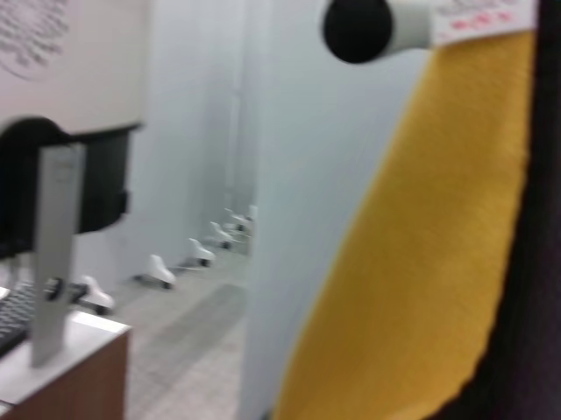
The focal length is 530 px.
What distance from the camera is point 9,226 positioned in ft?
2.509

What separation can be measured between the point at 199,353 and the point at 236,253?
1.018m

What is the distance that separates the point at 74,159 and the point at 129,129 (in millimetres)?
504

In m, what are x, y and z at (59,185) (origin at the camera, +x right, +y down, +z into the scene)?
(-0.309, -0.037, 0.728)

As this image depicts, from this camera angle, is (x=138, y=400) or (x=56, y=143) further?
(x=138, y=400)

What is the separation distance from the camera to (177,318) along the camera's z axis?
207.6 centimetres

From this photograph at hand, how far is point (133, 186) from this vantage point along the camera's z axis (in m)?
2.115

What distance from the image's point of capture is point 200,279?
8.055 feet

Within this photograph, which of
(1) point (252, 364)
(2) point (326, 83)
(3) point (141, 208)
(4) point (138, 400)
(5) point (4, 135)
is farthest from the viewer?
(3) point (141, 208)

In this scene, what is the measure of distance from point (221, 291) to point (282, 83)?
174.4 cm

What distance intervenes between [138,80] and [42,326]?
0.609 meters

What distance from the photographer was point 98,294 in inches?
78.30

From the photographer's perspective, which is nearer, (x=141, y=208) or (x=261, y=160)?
(x=261, y=160)

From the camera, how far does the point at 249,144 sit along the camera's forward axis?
10.458 feet

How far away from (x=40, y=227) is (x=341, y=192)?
1.344 feet

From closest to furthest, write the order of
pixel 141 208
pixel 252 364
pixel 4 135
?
pixel 4 135, pixel 252 364, pixel 141 208

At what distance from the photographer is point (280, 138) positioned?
74.2 cm

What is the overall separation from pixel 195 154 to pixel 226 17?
28.38 inches

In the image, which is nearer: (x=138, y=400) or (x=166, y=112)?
(x=138, y=400)

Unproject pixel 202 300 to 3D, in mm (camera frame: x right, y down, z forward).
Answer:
(-356, 375, 2251)

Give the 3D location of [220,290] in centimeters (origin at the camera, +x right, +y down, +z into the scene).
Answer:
(-29.3, 35.2, 237.0)

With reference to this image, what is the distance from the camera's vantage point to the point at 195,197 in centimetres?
263.8

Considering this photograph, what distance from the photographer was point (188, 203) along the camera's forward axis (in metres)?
2.572
